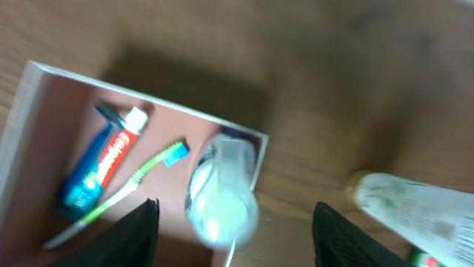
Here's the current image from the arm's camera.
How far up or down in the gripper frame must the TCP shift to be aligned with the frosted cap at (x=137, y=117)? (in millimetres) Down by 23 millimetres.
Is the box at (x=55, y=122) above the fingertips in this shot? Yes.
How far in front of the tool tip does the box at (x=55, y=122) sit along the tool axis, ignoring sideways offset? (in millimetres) Approx. 134 millimetres.
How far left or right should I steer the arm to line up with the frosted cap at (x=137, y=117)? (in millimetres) Left by 107 millimetres.
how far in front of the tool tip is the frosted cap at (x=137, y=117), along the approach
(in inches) Approx. 6.8 inches.
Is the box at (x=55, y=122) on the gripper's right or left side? Left.
